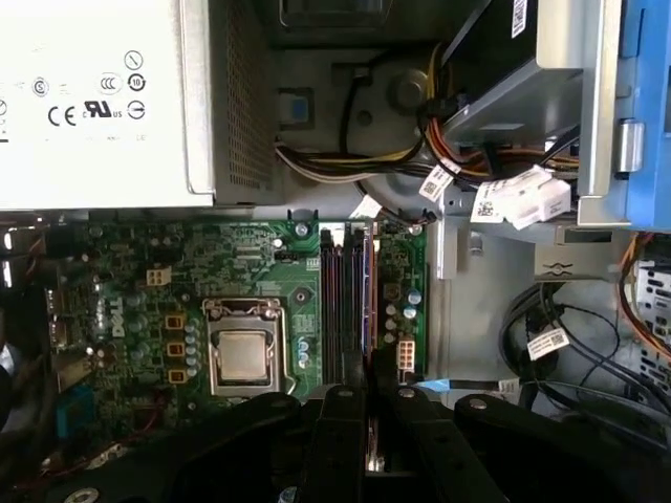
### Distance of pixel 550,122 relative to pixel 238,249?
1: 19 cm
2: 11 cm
1

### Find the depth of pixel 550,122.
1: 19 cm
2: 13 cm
1

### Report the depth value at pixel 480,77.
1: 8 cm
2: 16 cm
2

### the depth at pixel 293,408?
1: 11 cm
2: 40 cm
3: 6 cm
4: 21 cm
1

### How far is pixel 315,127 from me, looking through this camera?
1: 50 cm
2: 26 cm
2

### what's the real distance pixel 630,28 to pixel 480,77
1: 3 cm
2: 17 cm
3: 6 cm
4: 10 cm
3

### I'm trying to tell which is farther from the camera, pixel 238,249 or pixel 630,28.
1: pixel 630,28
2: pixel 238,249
2

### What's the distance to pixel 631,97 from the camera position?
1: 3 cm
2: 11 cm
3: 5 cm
2

